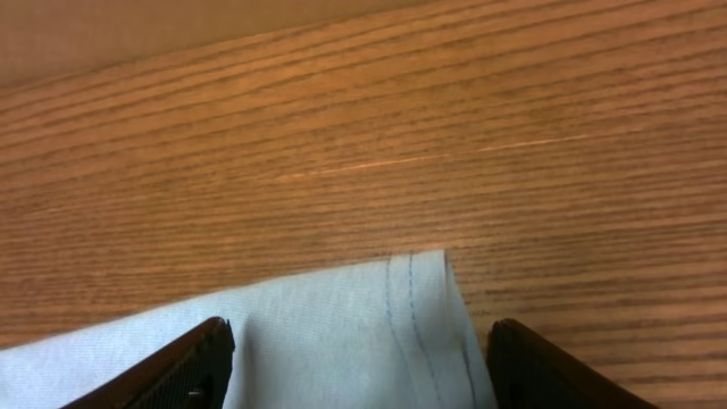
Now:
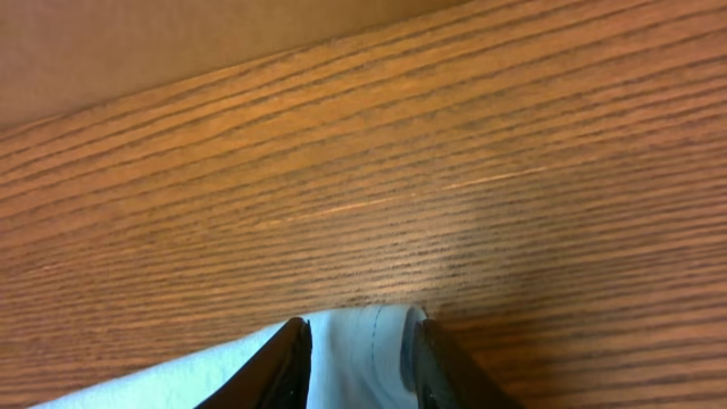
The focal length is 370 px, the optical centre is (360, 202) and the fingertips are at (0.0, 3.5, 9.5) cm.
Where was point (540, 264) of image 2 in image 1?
[581, 227]
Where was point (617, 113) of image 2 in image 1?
[662, 87]
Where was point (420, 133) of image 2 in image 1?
[456, 98]
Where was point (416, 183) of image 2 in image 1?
[449, 144]
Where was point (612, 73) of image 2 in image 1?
[656, 51]
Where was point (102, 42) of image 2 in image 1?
out of view
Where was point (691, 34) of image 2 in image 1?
out of view
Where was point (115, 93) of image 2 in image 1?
[146, 52]
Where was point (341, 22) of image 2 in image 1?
out of view
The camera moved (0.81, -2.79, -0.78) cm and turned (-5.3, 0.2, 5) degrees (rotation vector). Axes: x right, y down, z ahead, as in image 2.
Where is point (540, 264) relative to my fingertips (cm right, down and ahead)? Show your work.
Same point in image 1: (581, 227)
Lens distortion: small
Without the rotation = (581, 227) rotated by (5.3, -0.2, -5) degrees = (579, 173)
Parallax in y = 173 - 264 = -91 px
Pixels from centre = 173 - 202 = -29 px
Depth = (focal length * move down - pixels from centre * move ahead) / parallax = (370 * (-2.79) - (-29) * (-0.78)) / (-91) = (-1032.3 - 22.62) / (-91) = -1054.92 / (-91) = 11.6 cm
Right of the camera = (x - centre x) * depth / focal length = (540 - 360) * 11.6 / 370 = 5.6 cm
Down from the camera = (y - centre y) * depth / focal length = (264 - 202) * 11.6 / 370 = 1.9 cm
Offset = (right, down, depth) - fingertips = (5.6, 1.9, 11.6) - (0.0, 3.5, 9.5) = (5.6, -1.6, 2.1) cm
Would the fingertips close on that exact spot? no
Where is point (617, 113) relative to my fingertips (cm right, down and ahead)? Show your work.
Same point in image 1: (662, 87)
Lens distortion: small
Without the rotation = (662, 87) rotated by (5.3, -0.2, -5) degrees = (658, 21)
Parallax in y = 21 - 113 = -92 px
Pixels from centre = 21 - 202 = -181 px
Depth = (focal length * move down - pixels from centre * move ahead) / parallax = (370 * (-2.79) - (-181) * (-0.78)) / (-92) = (-1032.3 - 141.18) / (-92) = -1173.48 / (-92) = 12.8 cm
Right of the camera = (x - centre x) * depth / focal length = (617 - 360) * 12.8 / 370 = 8.9 cm
Down from the camera = (y - centre y) * depth / focal length = (113 - 202) * 12.8 / 370 = -3.1 cm
Offset = (right, down, depth) - fingertips = (8.9, -3.1, 12.8) - (0.0, 3.5, 9.5) = (8.9, -6.6, 3.3) cm
Would the fingertips close on that exact spot? no
